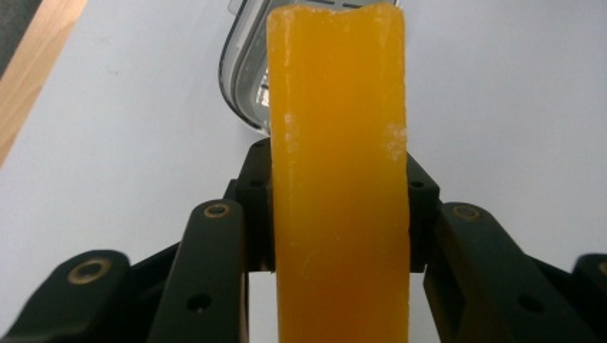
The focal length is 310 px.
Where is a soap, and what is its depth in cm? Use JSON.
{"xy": [335, 50], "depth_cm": 7.2}
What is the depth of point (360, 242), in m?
0.075
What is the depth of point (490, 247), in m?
0.063
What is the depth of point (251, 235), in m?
0.084
